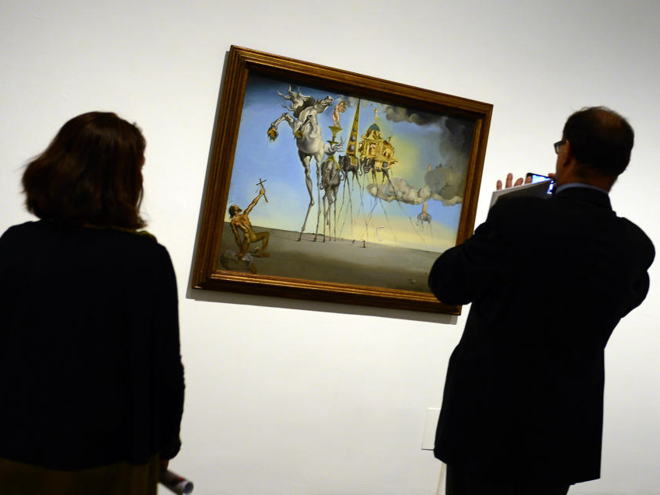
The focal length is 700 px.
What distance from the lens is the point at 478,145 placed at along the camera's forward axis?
4.04m

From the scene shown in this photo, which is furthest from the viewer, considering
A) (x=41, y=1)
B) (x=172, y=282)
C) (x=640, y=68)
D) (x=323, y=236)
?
(x=640, y=68)

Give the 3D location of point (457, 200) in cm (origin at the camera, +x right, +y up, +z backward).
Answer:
(73, 27, -405)

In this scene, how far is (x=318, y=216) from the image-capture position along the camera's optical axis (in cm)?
372

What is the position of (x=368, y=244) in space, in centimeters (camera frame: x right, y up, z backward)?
(21, 2, -386)

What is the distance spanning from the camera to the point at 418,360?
4.11 metres

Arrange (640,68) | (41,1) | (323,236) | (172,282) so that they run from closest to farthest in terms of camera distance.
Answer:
(172,282) < (41,1) < (323,236) < (640,68)

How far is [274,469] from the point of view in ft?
12.5

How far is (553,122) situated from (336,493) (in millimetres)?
2550

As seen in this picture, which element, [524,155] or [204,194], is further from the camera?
[524,155]

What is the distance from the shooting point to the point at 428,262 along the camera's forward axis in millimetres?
4002

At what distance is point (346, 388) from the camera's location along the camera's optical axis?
3.94 metres

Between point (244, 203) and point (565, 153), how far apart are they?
67.3 inches

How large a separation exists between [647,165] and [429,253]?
68.1 inches

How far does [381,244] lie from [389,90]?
83 centimetres

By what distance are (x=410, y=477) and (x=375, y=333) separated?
2.97 ft

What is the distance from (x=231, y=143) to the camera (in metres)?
3.48

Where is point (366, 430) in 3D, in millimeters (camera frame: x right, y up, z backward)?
(208, -1040, -4014)

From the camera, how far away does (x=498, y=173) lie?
420 cm

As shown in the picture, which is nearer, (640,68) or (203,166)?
(203,166)

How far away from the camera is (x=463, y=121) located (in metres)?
4.02

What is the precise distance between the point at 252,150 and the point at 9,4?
127 centimetres

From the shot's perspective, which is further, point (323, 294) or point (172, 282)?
point (323, 294)
